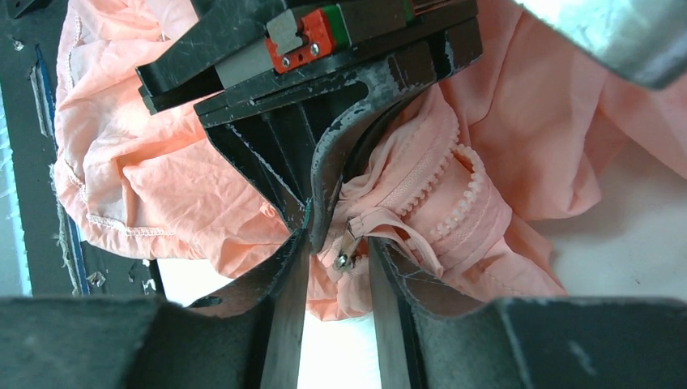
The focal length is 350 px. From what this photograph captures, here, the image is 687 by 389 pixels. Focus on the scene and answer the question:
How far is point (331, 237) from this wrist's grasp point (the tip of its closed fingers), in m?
0.006

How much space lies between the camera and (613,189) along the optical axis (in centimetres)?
14.8

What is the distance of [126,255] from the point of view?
23.7 centimetres

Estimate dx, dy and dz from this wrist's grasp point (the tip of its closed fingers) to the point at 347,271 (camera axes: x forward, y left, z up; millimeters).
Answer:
(2, -4, -16)

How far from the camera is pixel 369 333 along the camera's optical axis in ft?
0.581

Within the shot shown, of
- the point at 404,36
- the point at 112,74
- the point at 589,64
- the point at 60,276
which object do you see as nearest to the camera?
the point at 404,36

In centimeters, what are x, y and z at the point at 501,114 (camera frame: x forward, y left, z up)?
(13.3, -6.1, 3.1)

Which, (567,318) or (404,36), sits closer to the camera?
(567,318)

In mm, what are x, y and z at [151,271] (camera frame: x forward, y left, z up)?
(232, 127, -50)

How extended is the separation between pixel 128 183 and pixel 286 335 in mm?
210

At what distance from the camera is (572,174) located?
10.8 centimetres

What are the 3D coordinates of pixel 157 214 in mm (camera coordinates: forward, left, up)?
(190, 100, -10)

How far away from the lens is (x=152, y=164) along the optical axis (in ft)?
0.664

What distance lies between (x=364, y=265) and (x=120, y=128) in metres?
0.216

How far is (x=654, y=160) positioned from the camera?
0.144m

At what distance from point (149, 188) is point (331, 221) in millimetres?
115

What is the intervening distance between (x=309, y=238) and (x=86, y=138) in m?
0.217

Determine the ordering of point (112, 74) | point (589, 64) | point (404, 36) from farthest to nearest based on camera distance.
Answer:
point (112, 74) > point (589, 64) > point (404, 36)

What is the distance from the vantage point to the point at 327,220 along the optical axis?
0.477ft

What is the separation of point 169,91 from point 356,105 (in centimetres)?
7.5

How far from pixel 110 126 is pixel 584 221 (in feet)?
0.992

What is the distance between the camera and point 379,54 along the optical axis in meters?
0.072

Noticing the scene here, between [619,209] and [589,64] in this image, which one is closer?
[589,64]

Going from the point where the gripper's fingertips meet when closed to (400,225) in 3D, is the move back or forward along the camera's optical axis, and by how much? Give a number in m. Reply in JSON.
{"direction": "back", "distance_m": 0.027}

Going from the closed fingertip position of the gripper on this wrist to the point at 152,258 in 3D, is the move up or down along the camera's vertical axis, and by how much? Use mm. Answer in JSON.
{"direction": "down", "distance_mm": 25}

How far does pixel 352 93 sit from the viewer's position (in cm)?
8.5

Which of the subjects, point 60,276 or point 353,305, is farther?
point 60,276
